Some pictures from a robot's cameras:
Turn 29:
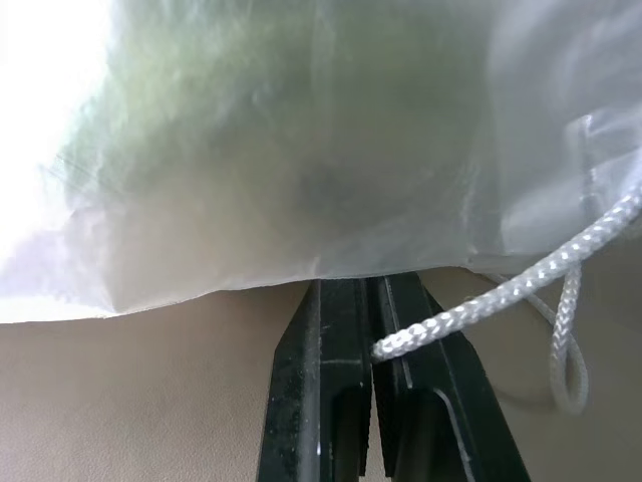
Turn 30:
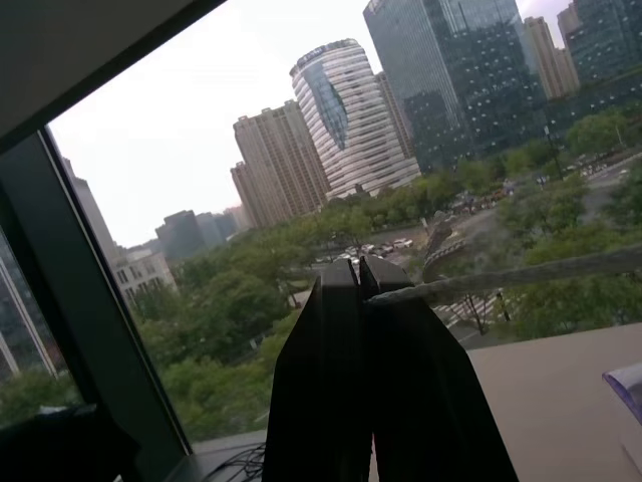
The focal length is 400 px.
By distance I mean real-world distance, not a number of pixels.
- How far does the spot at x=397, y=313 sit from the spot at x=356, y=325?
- Roughly 7 millimeters.
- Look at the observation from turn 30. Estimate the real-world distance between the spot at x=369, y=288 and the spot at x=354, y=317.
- Roughly 13 millimeters.
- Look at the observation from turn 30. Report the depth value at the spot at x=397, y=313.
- Roughly 69 millimeters.
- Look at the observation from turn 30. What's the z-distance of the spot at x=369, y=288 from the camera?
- Roughly 81 millimeters.
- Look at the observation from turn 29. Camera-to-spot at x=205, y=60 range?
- Roughly 62 millimeters.
